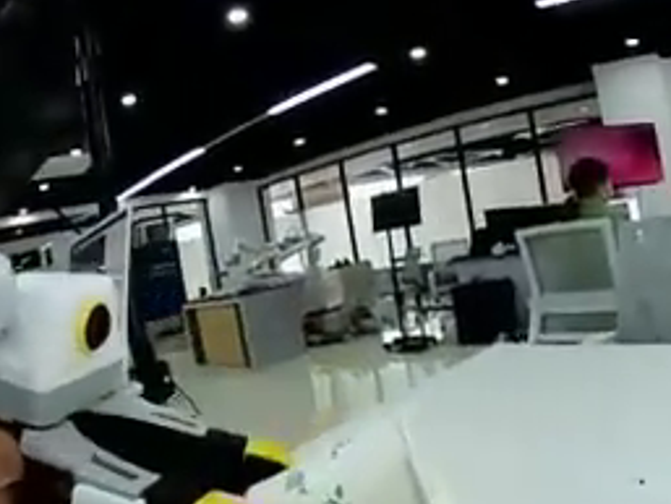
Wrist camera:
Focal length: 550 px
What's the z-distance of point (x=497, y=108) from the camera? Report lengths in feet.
18.4 feet
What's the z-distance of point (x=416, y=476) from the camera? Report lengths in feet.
0.7 feet
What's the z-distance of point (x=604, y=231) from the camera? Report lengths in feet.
6.4 feet
